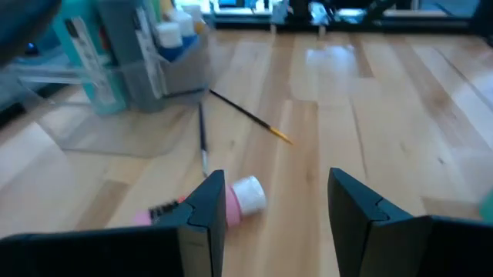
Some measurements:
<question>Give your best guess for how wide the white cap located at (168, 28) is. Answer in centimetres.</question>
<answer>2.4 centimeters</answer>
<question>How far does the camera sit from the white cap located at (168, 28)? Answer in centimetres.</question>
<answer>28.2 centimeters</answer>
